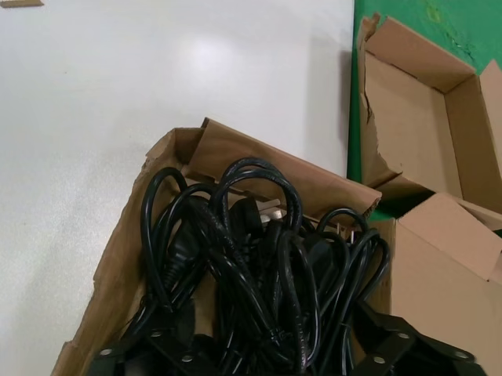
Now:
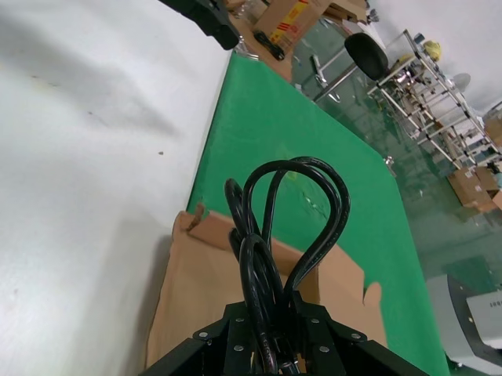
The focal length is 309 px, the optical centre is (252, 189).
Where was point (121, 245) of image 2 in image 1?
[316, 53]
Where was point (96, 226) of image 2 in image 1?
[296, 39]
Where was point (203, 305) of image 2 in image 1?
[383, 99]
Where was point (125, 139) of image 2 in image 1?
out of view
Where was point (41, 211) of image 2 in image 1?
[261, 25]
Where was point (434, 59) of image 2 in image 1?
out of view
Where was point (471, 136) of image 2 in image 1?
out of view
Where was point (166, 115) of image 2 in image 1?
out of view
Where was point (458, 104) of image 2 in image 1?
out of view
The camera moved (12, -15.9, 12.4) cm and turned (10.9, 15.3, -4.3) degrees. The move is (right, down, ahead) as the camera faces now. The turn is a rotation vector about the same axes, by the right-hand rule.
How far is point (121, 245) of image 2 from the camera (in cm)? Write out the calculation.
In image 1: (316, 53)
Lens distortion: small
Without the rotation = (316, 53) rotated by (-10.9, -15.3, 4.3) degrees = (238, 122)
Disparity in y = 122 − 245 = -123 px
Pixels from centre = 122 − 189 = -67 px
Depth = (focal length × move down − pixels from centre × move ahead) / disparity = (309 × (-15.9) − (-67) × 12.4) / (-123) = (-4913.1 − (-830.8)) / (-123) = -4082.3 / (-123) = 33.2 cm
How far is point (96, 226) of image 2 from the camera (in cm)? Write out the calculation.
In image 1: (296, 39)
Lens distortion: small
Without the rotation = (296, 39) rotated by (-10.9, -15.3, 4.3) degrees = (221, 107)
Disparity in x = 221 − 96 = 125 px
Pixels from centre = 221 − 252 = -31 px
Depth = (focal length × move right − pixels from centre × move ahead) / disparity = (309 × 12 − (-31) × 12.4) / 125 = (3708 − (-384.4)) / 125 = 4092.4 / 125 = 32.7 cm
